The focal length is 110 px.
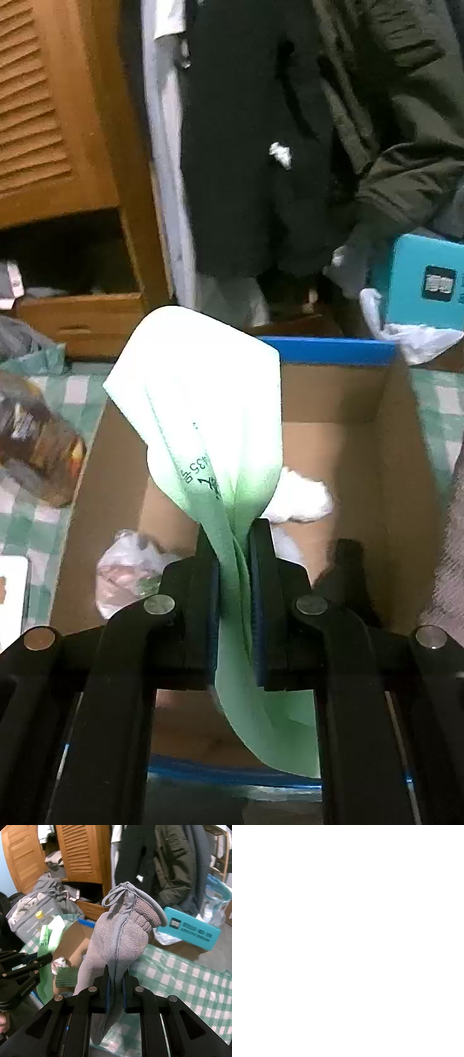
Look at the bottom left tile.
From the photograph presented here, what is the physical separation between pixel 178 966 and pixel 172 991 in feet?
0.317

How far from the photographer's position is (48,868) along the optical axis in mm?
835

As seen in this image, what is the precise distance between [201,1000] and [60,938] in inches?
19.23

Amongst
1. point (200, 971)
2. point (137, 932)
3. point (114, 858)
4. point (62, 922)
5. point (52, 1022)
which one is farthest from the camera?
point (114, 858)

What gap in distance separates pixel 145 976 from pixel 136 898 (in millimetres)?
298

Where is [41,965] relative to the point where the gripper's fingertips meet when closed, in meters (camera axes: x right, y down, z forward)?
(-0.125, 0.005, 0.020)

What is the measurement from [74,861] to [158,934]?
2.551 feet

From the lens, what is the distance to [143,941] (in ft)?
0.357

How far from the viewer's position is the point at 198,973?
1.066ft

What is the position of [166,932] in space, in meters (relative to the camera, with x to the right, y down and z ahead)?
(0.256, -0.042, 0.513)

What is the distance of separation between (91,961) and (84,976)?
0.084 feet

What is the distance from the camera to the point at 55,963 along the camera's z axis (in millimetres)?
332

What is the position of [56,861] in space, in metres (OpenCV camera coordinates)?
(-0.548, -0.732, 0.706)

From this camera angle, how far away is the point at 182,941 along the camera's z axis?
1.658 ft

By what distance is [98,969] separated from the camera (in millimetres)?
128

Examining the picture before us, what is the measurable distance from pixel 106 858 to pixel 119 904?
0.687 metres

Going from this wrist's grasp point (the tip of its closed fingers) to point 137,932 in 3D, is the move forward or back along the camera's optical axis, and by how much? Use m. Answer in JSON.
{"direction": "back", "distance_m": 0.022}

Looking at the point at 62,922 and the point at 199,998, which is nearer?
the point at 62,922

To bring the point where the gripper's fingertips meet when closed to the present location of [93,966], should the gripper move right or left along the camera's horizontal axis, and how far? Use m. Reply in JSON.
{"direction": "left", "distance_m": 0.030}

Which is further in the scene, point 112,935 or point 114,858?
point 114,858

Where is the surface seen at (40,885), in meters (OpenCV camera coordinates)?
(-0.637, -0.466, 0.676)

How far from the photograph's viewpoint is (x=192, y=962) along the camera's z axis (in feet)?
1.147

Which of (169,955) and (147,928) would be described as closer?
(147,928)

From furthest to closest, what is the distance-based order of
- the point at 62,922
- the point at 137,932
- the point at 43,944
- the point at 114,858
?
the point at 114,858 → the point at 62,922 → the point at 43,944 → the point at 137,932

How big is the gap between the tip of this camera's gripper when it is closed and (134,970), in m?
0.243

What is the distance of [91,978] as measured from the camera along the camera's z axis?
0.437 ft

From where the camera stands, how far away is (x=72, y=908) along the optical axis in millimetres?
928
